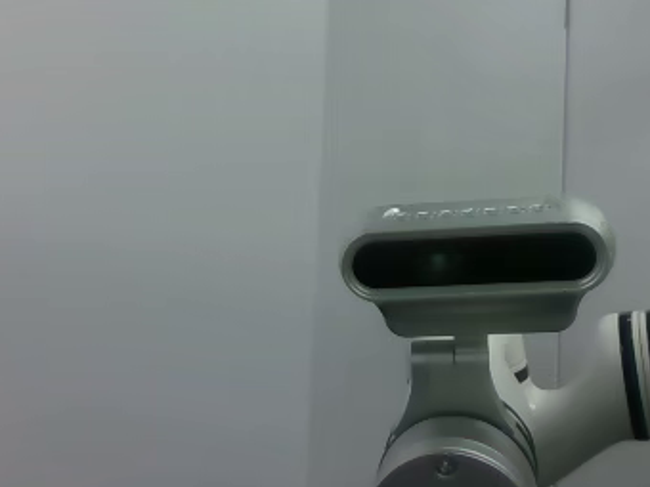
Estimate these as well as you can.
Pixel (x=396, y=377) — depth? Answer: 145.8 cm
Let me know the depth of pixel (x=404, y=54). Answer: 151.4 cm
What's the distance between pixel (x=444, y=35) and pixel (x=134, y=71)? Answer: 70.4 cm
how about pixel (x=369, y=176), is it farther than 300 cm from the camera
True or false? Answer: false
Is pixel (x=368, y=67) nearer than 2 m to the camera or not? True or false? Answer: true
